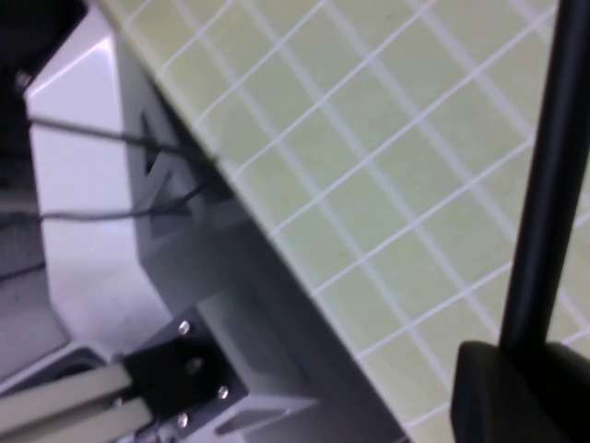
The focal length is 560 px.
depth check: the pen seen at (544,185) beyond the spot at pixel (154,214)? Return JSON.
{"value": false}
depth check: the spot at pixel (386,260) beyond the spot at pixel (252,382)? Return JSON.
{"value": false}
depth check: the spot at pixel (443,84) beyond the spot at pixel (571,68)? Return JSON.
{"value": true}
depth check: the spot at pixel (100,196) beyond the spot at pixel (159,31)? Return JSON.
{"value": true}
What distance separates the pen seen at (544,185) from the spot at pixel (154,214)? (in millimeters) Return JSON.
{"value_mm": 517}
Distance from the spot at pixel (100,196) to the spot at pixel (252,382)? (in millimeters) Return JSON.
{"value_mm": 259}
